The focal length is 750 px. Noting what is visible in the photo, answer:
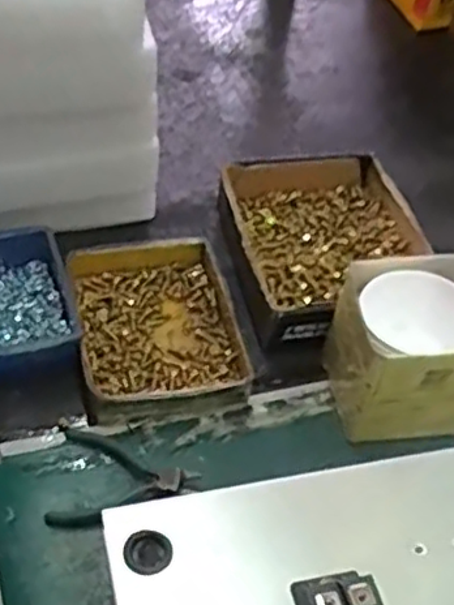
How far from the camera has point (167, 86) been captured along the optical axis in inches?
39.99

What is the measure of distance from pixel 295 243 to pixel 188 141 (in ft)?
0.750

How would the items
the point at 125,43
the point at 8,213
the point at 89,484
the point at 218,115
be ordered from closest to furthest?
the point at 89,484 → the point at 125,43 → the point at 8,213 → the point at 218,115

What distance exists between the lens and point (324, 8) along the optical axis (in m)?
1.206

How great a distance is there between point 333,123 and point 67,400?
0.540 m

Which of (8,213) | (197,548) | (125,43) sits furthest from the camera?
(8,213)

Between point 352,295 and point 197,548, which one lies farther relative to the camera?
point 352,295

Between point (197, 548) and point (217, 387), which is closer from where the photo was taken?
point (197, 548)

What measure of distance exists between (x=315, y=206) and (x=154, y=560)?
49.3 centimetres

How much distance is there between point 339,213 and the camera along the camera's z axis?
2.716 ft

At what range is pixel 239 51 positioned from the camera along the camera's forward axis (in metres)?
1.095

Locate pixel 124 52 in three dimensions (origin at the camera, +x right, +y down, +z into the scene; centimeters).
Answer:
(-8.8, -20.7, 66.3)

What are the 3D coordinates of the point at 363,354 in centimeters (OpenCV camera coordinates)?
(10.4, 4.1, 59.3)

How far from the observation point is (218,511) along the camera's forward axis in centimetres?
45.1

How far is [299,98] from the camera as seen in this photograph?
101.9cm

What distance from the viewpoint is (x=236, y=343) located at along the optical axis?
0.690m

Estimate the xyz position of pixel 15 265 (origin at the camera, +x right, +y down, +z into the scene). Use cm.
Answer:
(-20.5, -3.6, 72.2)

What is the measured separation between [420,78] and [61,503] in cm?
79.8

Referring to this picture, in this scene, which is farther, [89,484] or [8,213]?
[8,213]

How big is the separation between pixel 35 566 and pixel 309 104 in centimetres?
69.5

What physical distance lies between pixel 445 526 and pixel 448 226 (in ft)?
1.551

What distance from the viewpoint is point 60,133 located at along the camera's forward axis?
68.5 cm

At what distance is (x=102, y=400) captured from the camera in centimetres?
61.7
